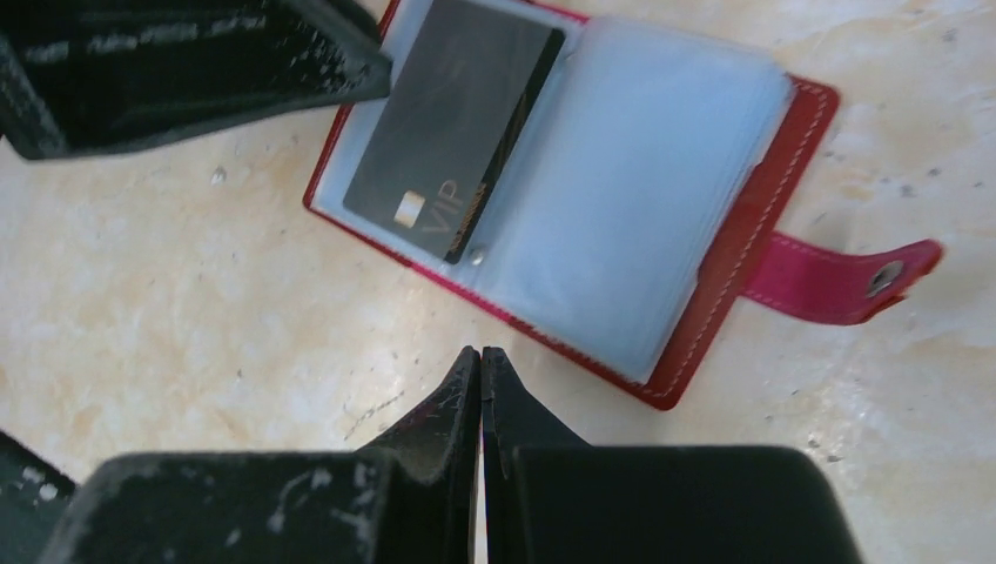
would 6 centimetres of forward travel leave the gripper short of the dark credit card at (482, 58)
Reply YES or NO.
YES.

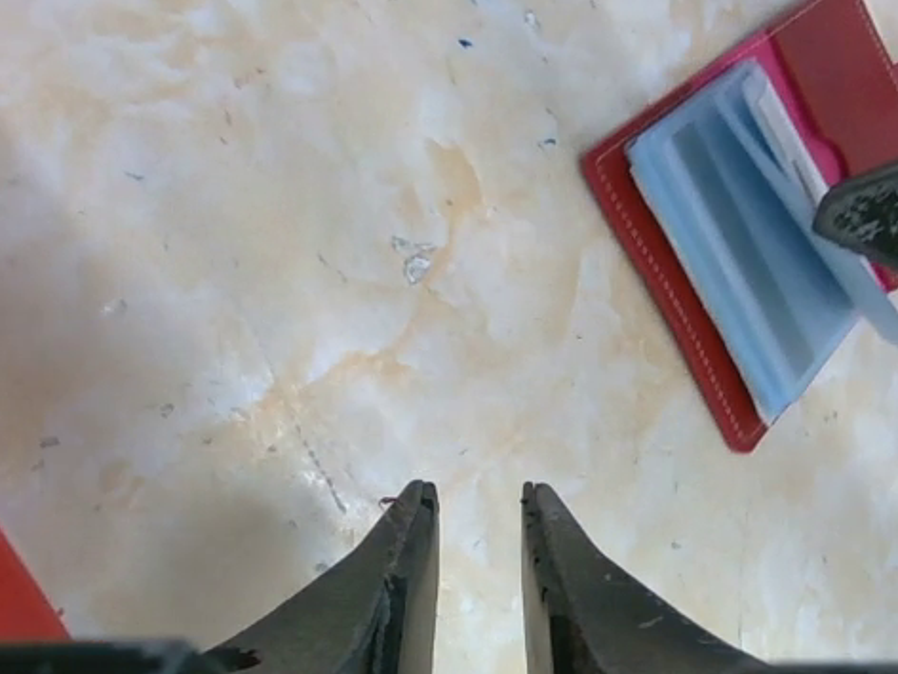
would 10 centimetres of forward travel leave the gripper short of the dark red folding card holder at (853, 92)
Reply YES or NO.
YES.

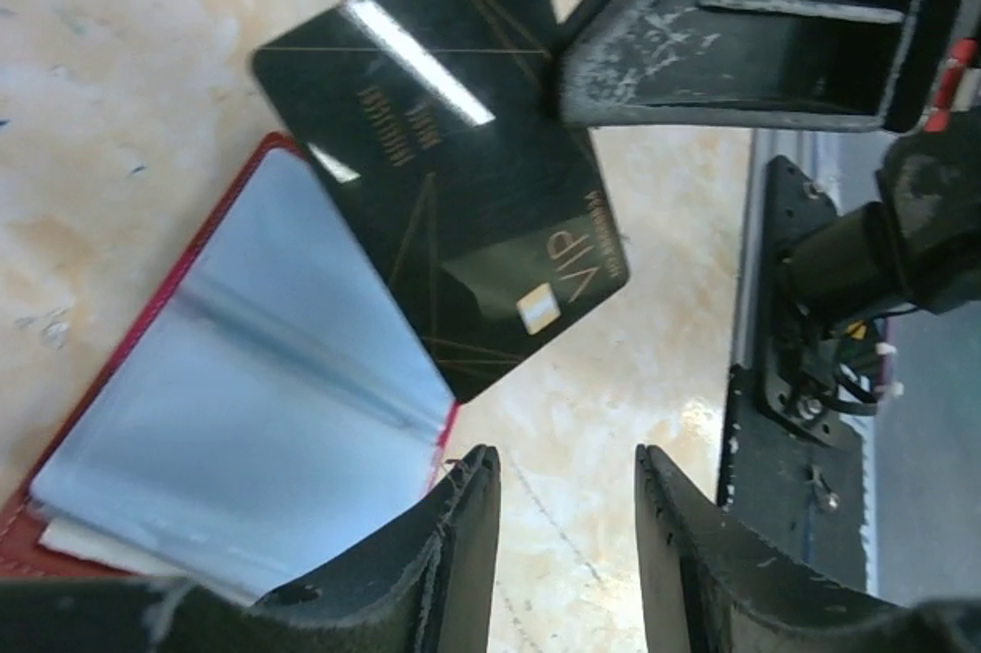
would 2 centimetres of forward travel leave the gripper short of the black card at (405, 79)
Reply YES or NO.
YES.

